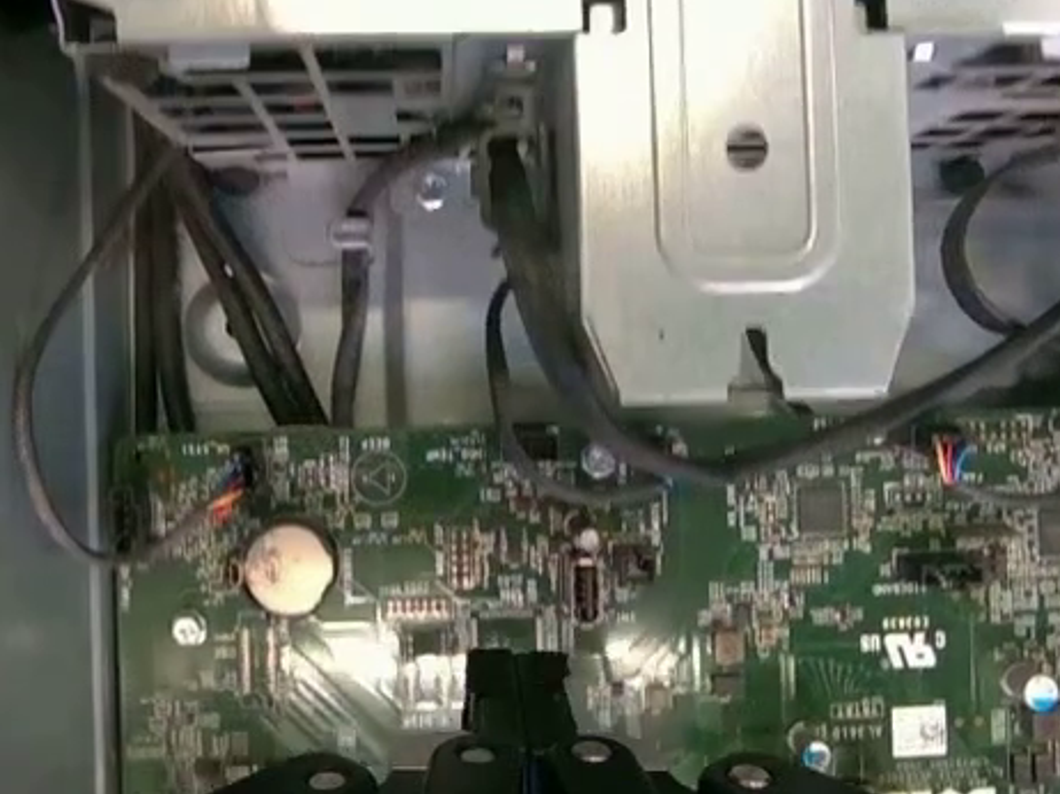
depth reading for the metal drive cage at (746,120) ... 12.9 cm
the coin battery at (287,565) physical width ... 2.0 cm
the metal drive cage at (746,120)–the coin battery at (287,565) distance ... 13.4 cm
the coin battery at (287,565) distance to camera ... 20.1 cm
